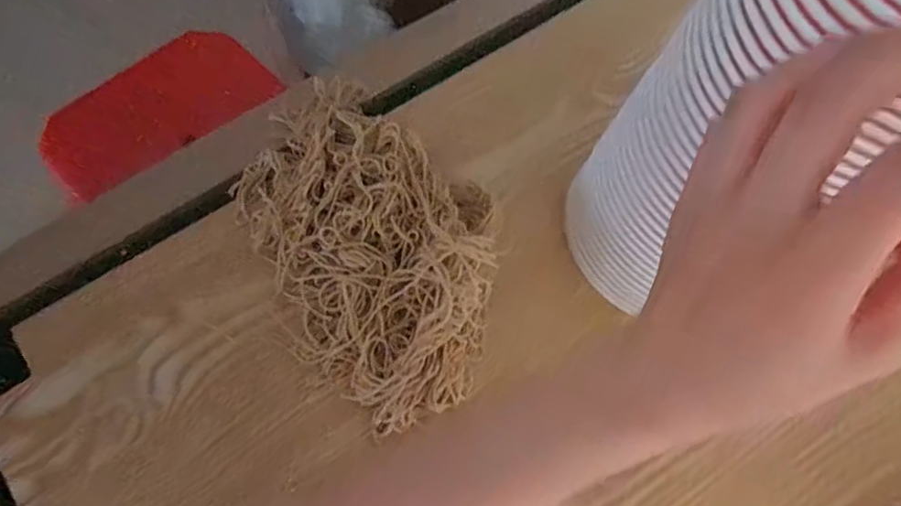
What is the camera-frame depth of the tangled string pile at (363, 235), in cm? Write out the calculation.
Edge pixels: (242, 172), (466, 397)
Real span across the view ≈ 23.3 cm
Span in pixels = √((466 - 242)² + (397 - 172)²) = 317 px
Focal length ≈ 580 px
Distance = focal length · real span / span in pixels = 580 · 23.3 / 317 = 42.6 cm
